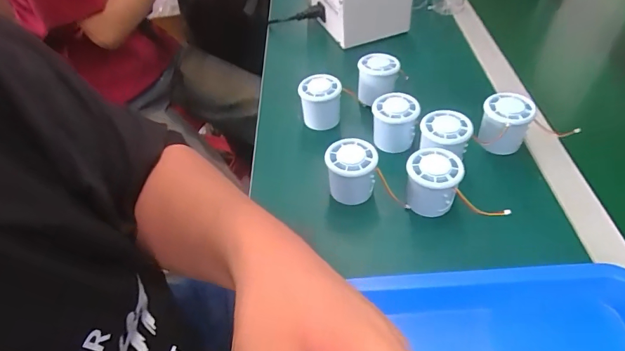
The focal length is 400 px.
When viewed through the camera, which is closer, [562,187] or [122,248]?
[122,248]

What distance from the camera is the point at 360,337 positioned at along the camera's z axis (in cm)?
18.7

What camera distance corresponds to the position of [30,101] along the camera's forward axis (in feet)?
0.774

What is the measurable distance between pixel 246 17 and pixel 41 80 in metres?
0.791

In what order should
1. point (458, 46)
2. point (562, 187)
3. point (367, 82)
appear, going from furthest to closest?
point (458, 46)
point (367, 82)
point (562, 187)

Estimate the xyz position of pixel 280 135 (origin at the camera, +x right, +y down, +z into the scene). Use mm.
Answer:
(-53, -66, 668)

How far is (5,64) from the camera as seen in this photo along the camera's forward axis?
227 millimetres

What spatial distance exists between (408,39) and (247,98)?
45.1 cm

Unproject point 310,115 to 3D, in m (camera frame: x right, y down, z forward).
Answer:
(-0.003, -0.081, 0.544)

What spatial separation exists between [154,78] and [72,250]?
81.5cm

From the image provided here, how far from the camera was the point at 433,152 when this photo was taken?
1.437 ft

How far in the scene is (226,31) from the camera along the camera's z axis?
103.0 centimetres

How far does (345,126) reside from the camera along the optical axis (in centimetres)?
58.3

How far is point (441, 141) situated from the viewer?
457mm

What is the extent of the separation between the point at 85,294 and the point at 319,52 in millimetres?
587

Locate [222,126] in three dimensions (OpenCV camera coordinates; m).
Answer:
(-0.233, -0.129, 1.053)

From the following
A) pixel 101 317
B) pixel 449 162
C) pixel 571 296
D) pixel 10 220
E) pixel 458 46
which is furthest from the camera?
pixel 458 46

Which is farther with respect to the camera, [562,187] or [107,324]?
[562,187]

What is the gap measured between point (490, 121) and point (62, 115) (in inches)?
17.30

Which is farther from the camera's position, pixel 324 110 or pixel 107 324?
pixel 324 110

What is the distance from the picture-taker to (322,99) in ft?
1.709

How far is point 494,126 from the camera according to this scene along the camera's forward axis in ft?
1.589

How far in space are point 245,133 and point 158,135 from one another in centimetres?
68.8
